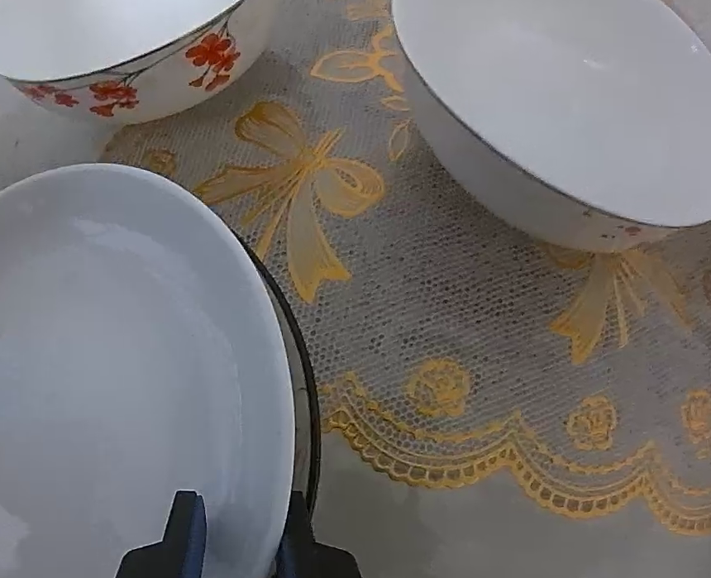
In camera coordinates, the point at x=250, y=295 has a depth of 0.123 metres.
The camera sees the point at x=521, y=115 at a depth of 0.150 metres.
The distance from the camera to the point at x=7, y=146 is 0.203 metres.
